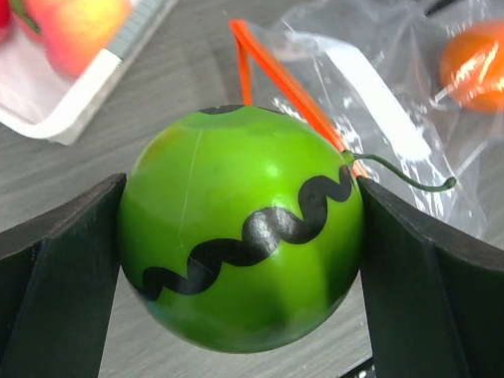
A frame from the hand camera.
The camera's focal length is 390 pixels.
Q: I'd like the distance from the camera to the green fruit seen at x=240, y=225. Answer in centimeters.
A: 9.8
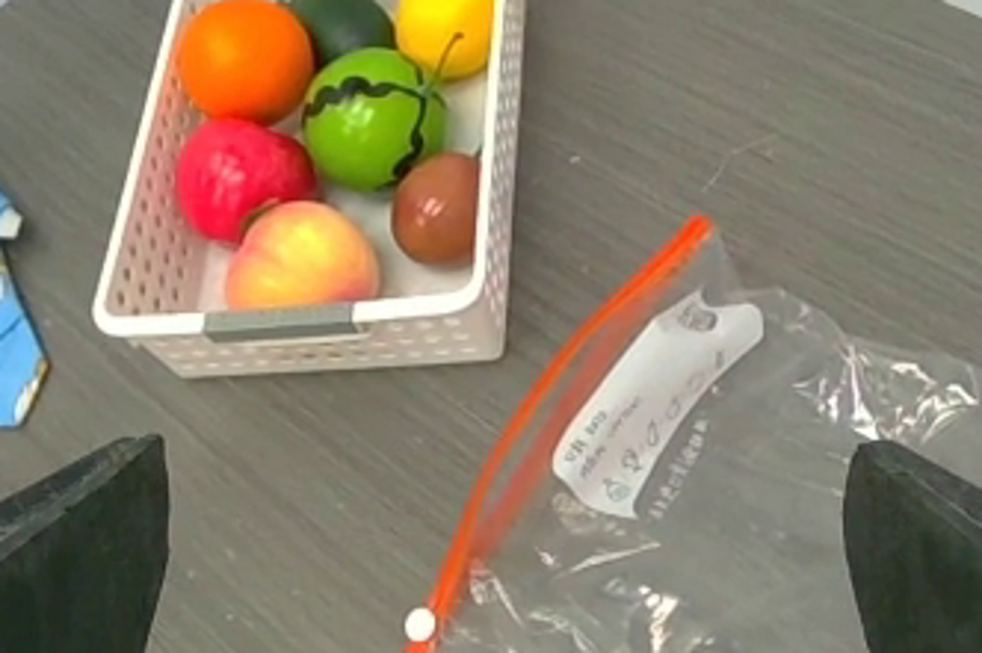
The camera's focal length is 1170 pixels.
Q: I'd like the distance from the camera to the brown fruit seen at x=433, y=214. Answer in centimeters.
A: 62.4
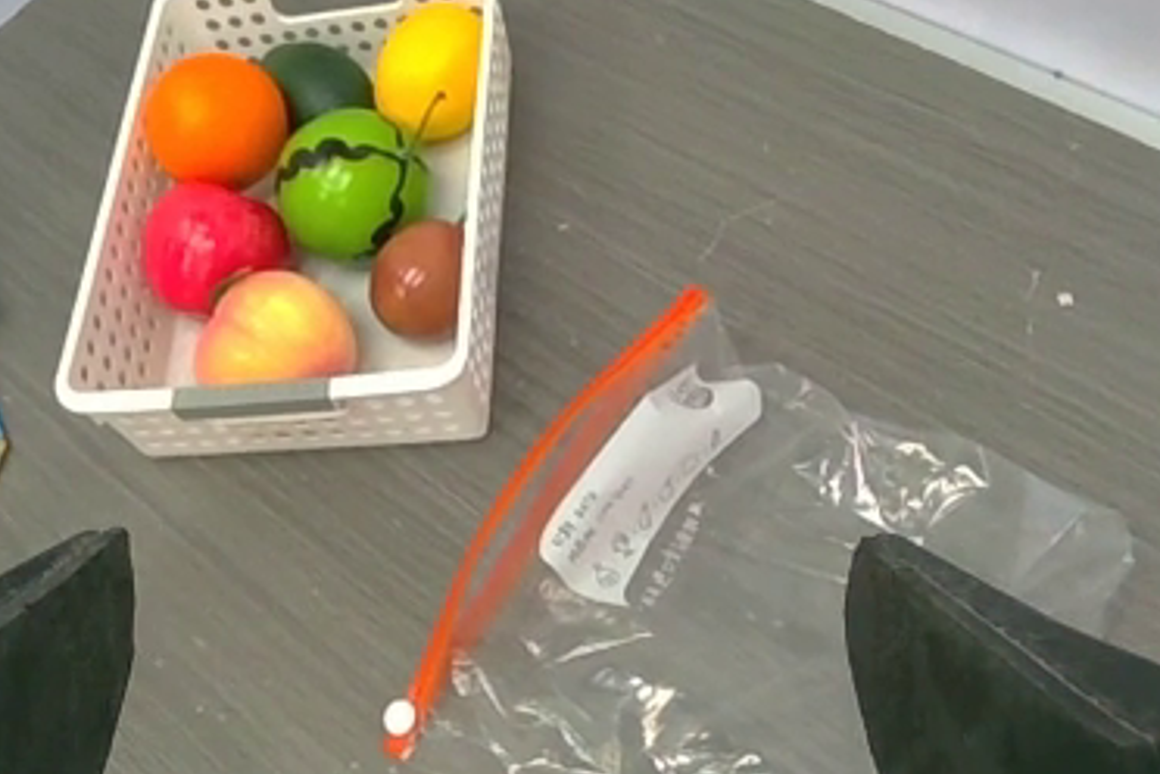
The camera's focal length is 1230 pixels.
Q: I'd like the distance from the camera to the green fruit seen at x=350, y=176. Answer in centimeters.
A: 63.4
